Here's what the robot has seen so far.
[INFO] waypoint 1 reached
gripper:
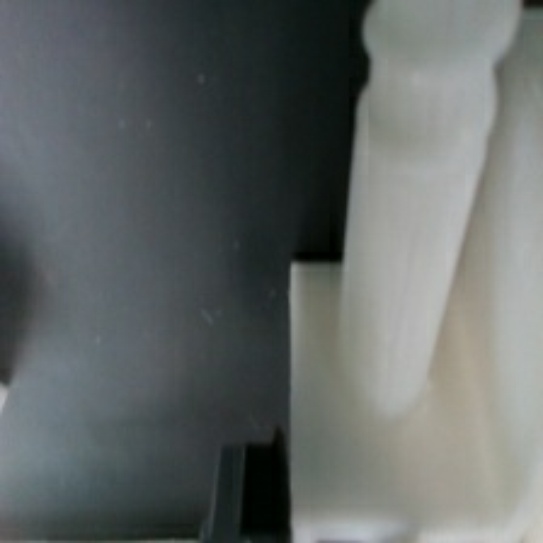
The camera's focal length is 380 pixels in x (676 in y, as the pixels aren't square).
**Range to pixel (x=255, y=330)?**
Around 8.9 cm.

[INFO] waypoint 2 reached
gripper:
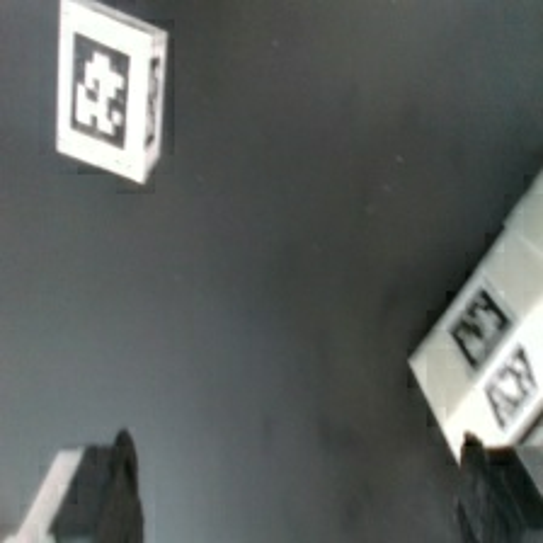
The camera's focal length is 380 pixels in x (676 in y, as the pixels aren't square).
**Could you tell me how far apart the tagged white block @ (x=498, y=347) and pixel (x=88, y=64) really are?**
Around 17.6 cm.

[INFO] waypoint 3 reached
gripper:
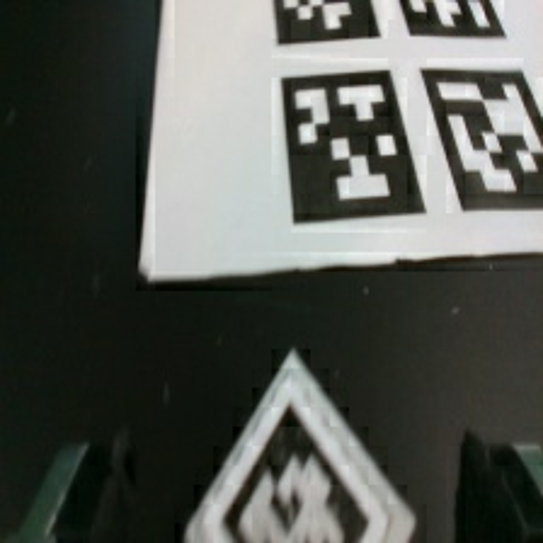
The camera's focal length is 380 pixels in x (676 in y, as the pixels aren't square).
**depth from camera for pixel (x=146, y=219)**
Around 13.4 cm.

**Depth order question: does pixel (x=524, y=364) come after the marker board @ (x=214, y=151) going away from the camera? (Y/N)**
N.

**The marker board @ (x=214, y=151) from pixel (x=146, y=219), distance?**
Around 3.0 cm.

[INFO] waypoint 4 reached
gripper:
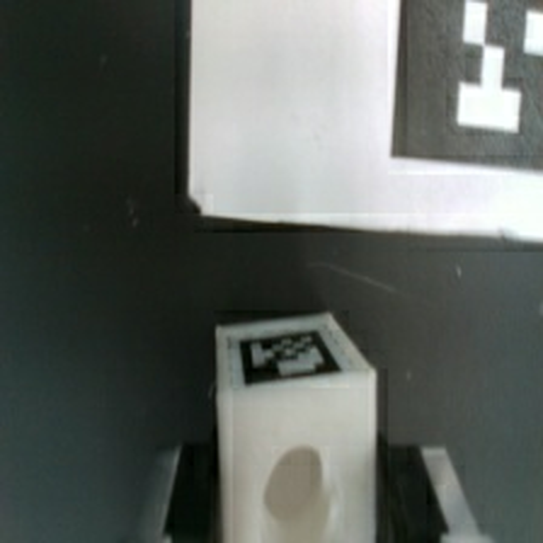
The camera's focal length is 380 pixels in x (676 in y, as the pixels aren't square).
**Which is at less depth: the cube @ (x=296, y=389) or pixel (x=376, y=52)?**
The cube @ (x=296, y=389).

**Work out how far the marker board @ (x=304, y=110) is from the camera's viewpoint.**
Around 9.6 cm.

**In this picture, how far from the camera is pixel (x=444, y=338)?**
Around 10.8 cm.

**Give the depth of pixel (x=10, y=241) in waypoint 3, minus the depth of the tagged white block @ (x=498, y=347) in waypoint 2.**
-3.9 cm.

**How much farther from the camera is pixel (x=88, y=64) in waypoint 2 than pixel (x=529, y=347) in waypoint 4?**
2.4 cm.

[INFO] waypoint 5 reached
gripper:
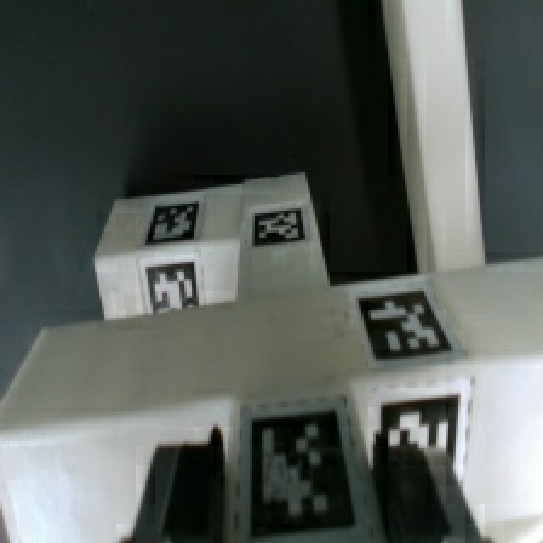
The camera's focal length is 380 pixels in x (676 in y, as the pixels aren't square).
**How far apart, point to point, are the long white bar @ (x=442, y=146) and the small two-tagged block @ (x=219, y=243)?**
Around 9.3 cm.

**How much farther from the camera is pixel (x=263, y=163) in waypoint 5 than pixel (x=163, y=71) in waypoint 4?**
8.9 cm.

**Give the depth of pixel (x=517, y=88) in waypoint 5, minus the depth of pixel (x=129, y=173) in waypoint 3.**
3.7 cm.

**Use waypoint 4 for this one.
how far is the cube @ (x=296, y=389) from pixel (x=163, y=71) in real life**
Around 5.4 cm.

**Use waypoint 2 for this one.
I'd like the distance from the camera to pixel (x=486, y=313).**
Around 17.8 cm.

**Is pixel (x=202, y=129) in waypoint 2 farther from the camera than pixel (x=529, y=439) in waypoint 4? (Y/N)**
Y.

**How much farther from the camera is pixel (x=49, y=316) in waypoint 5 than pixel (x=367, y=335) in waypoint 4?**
8.8 cm.

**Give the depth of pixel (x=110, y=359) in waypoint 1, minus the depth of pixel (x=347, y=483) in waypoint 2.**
-11.7 cm.

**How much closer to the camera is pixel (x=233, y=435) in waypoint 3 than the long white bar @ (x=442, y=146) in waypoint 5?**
4.6 cm.

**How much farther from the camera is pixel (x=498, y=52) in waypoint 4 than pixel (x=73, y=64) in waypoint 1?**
4.1 cm.

